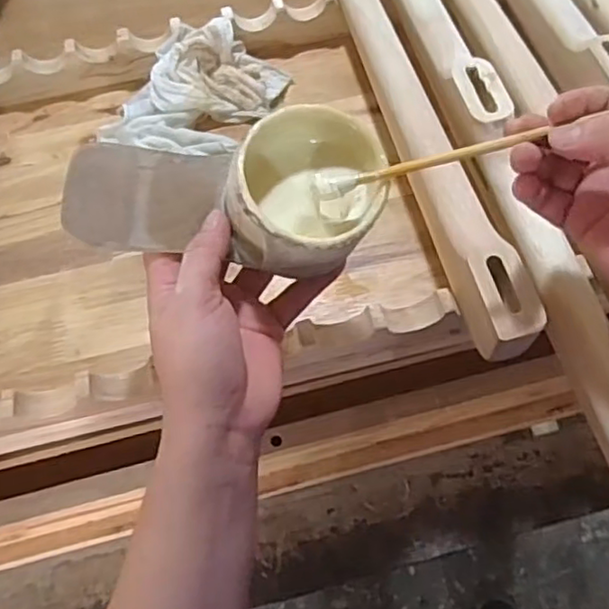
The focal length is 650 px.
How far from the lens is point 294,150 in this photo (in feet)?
1.14

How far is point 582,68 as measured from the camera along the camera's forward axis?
48.2 cm

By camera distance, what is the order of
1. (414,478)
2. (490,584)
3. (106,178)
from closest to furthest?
(106,178) < (414,478) < (490,584)

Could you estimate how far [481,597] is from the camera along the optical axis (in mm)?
1278

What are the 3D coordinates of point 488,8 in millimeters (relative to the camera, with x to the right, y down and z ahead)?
(159, -256, 530)

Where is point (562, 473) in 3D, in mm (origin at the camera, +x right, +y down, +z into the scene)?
(237, 150, 634)

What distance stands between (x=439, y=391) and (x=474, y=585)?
86.0 centimetres

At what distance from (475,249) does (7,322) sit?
0.36m

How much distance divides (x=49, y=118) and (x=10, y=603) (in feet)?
1.44

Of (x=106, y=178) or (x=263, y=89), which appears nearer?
(x=106, y=178)

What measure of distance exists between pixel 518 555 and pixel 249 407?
1138 millimetres

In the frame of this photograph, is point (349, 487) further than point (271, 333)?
Yes

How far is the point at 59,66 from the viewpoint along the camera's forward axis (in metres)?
0.58

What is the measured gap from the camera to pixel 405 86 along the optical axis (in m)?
0.49

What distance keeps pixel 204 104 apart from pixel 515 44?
0.27 metres

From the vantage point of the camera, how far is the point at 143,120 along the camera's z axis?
55.2 cm

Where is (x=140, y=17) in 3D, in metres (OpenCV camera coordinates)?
(-0.188, -0.331, 0.697)

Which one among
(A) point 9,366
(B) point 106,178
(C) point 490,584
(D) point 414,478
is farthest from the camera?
(C) point 490,584

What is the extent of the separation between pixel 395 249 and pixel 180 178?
217 mm

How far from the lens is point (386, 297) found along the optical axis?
50.3 centimetres

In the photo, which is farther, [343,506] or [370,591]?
[370,591]

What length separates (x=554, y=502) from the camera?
2.066 feet

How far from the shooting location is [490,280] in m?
0.40
